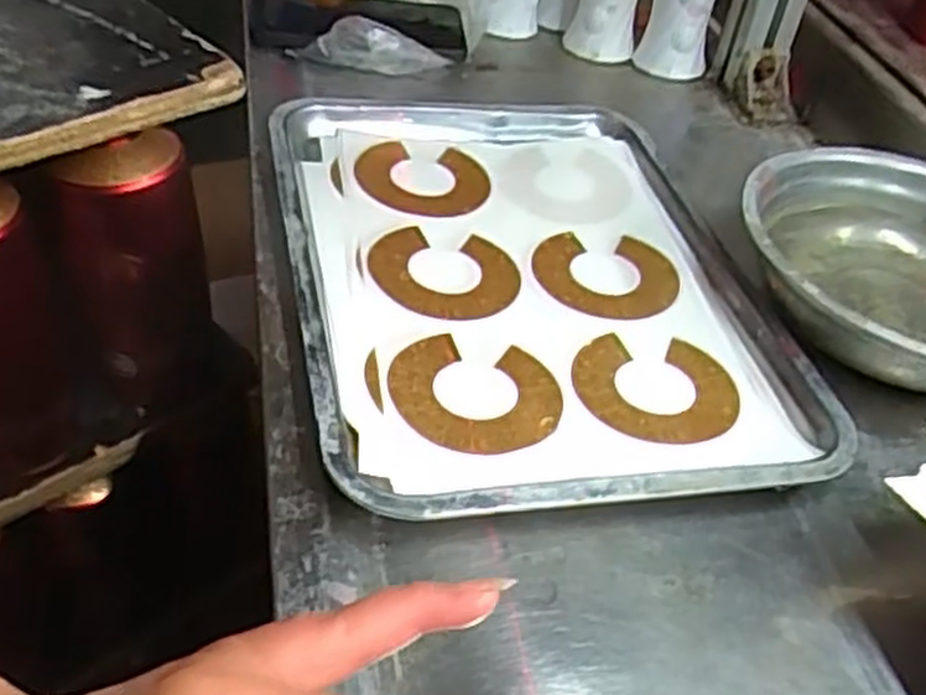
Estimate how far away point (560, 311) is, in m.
0.49
